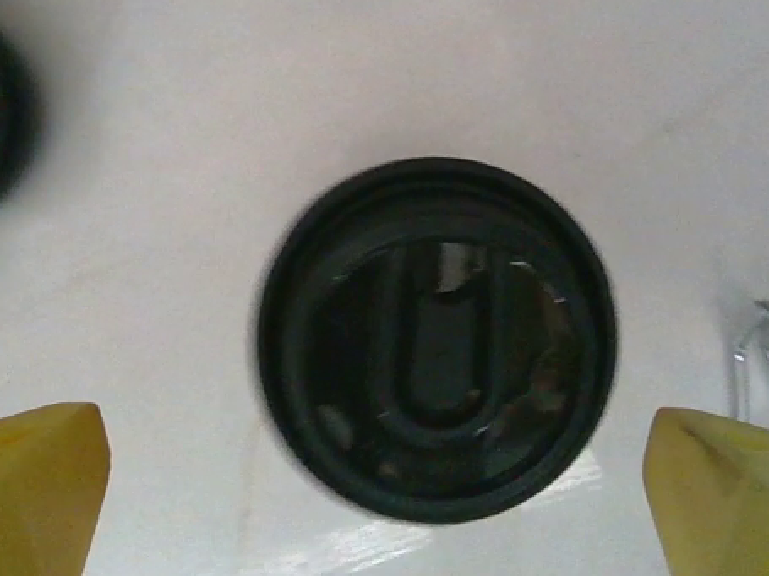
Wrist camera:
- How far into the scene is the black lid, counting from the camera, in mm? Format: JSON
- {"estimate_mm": 144}
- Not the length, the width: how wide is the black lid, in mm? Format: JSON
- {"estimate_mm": 84}
